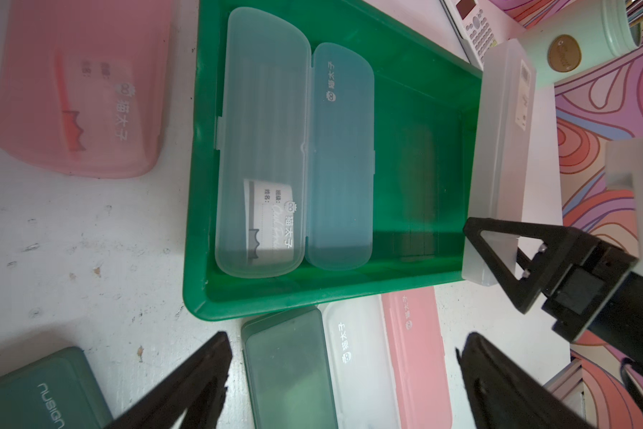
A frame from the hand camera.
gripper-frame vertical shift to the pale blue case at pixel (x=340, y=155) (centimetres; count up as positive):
2
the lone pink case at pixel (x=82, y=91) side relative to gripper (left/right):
left
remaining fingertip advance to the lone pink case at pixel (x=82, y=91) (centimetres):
11
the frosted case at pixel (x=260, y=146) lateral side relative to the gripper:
left
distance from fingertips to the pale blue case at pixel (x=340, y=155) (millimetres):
187
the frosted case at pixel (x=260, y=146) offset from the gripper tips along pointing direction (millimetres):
145
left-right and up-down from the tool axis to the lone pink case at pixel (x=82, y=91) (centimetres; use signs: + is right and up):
-17, 8
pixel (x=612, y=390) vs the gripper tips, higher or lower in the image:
lower
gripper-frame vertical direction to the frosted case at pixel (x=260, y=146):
up
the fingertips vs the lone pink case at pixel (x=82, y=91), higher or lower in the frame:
lower
